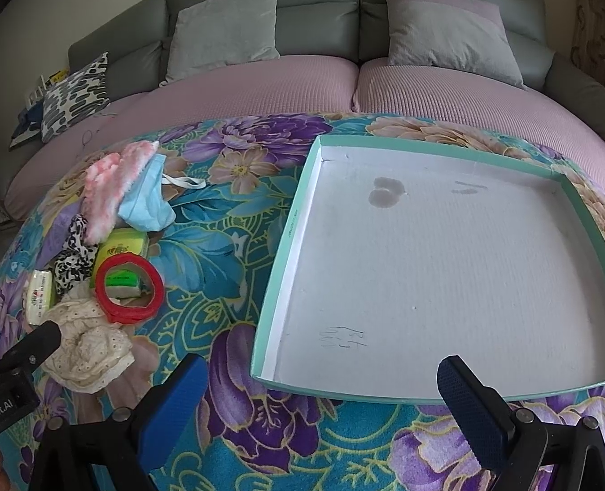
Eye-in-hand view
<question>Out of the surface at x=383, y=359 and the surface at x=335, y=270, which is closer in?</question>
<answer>The surface at x=383, y=359</answer>
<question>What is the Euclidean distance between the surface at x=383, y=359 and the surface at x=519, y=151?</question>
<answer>14.0 in</answer>
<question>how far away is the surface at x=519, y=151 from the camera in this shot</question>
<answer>11.2 in</answer>
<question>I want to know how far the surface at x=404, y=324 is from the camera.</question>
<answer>6.3 in</answer>
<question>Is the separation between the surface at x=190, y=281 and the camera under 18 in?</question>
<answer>Yes</answer>
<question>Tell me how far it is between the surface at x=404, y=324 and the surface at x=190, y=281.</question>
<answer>6.3 in</answer>
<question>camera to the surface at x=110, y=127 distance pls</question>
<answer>22.7 in</answer>
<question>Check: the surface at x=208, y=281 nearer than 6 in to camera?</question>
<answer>No</answer>
